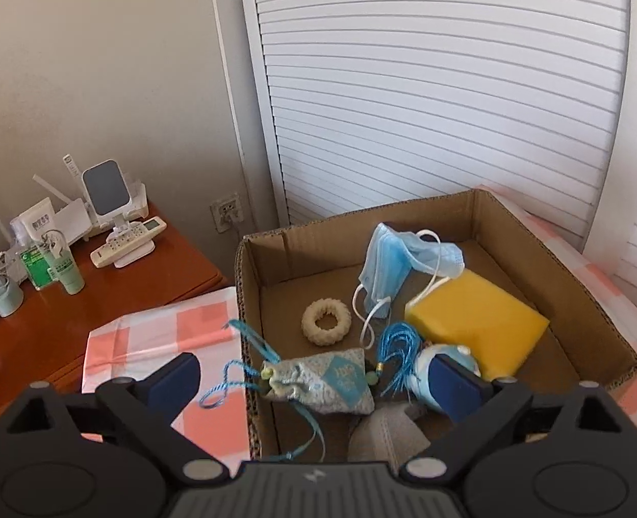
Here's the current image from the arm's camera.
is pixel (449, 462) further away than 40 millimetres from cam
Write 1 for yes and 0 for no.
1

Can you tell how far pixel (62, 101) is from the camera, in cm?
About 58.2 centimetres.

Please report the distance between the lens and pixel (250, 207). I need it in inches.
About 40.1 inches.

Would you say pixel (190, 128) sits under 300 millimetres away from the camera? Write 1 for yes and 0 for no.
0

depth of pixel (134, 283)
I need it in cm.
About 51.3 centimetres.

